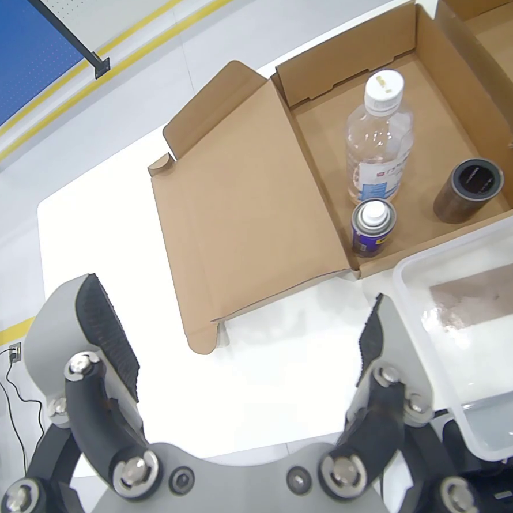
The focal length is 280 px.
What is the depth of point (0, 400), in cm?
170.5
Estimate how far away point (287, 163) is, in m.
0.37
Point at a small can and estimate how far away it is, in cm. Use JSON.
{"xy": [373, 219], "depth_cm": 28.0}
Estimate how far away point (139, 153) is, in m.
0.54
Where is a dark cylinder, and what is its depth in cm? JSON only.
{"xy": [475, 181], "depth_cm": 29.6}
